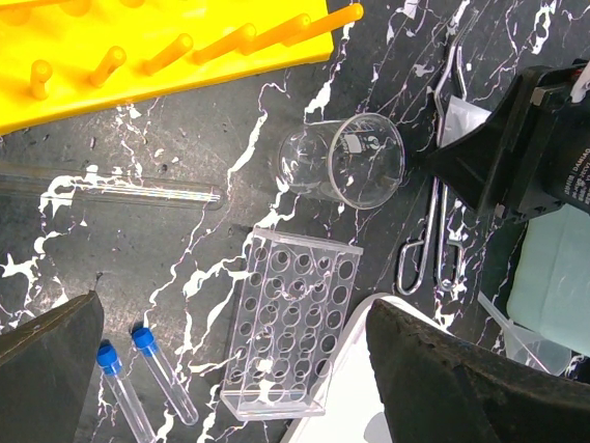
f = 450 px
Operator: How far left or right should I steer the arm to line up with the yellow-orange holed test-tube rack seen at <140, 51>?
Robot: I'd say 0.054 m left.
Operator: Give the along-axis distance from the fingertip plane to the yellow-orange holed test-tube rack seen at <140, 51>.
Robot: About 0.172 m along the axis.
